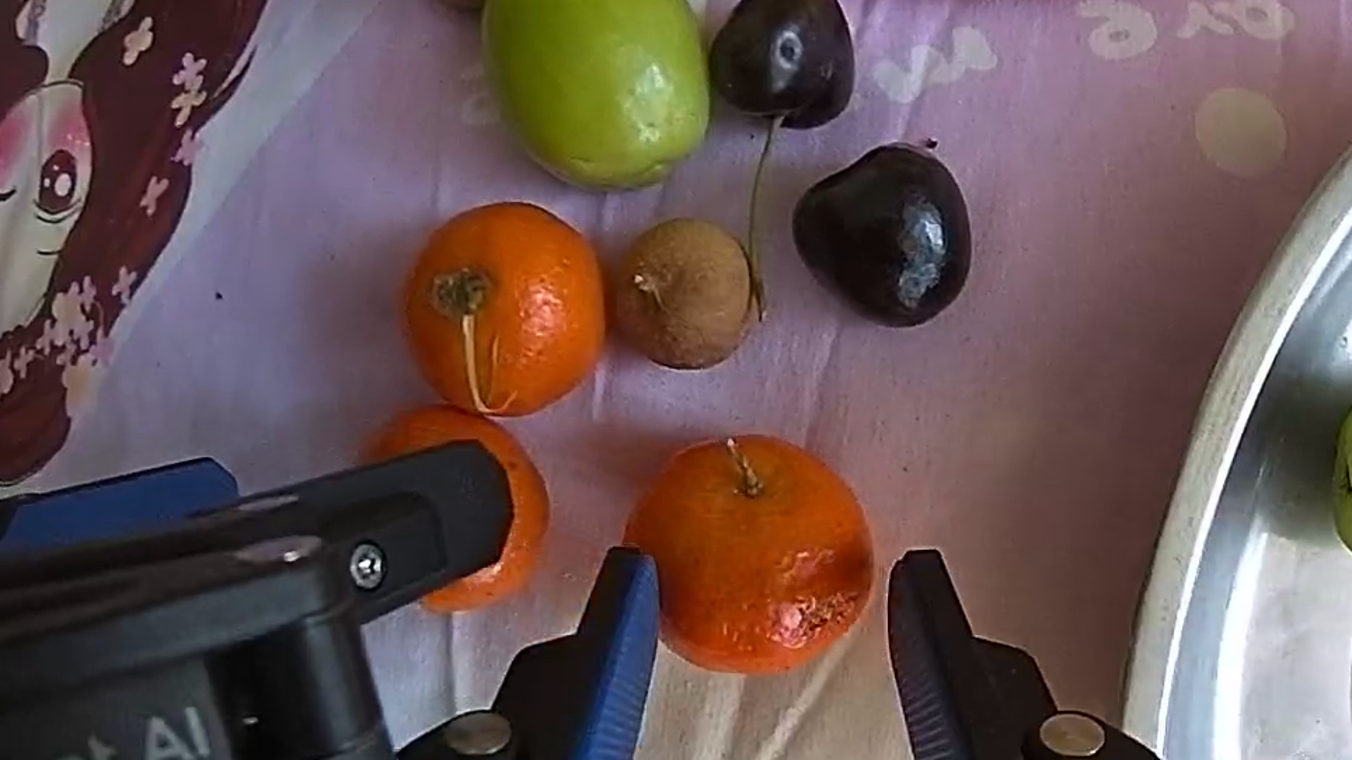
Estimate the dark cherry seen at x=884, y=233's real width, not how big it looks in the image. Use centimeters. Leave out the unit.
2.8
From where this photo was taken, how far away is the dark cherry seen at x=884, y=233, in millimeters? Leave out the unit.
140
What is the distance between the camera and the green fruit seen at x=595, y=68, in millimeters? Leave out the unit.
139
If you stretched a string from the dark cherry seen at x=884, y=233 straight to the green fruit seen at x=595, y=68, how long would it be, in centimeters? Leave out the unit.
5.6
